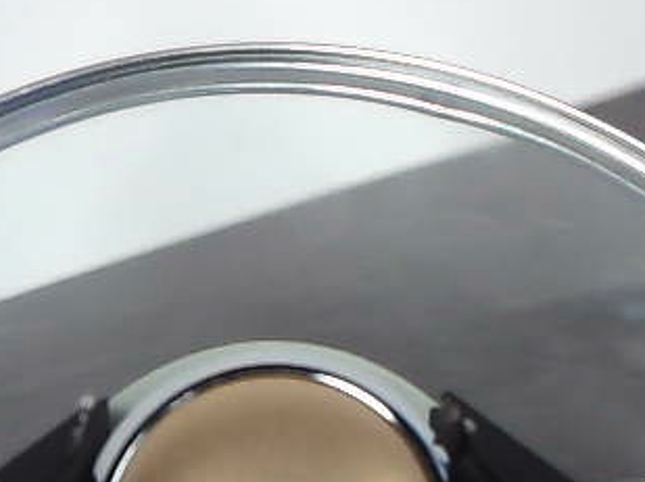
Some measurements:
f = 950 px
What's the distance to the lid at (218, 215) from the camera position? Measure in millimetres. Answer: About 823 mm.
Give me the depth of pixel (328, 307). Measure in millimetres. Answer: About 733 mm.
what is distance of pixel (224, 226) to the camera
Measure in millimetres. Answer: About 829 mm.
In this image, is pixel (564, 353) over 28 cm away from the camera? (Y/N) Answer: Y.
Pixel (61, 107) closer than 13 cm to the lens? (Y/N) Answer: N.
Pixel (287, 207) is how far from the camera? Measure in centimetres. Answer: About 83.4 cm.
